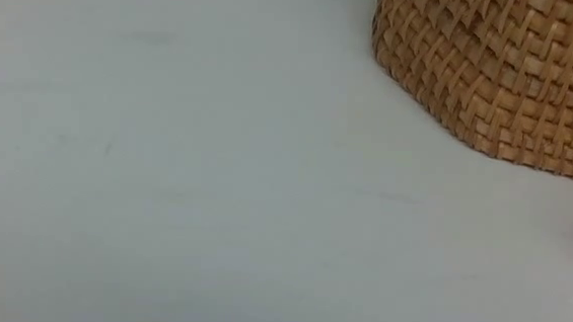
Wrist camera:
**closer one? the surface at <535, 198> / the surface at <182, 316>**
surface at <182, 316>

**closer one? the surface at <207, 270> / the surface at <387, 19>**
surface at <207, 270>

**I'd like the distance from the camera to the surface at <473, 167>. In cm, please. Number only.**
30.3

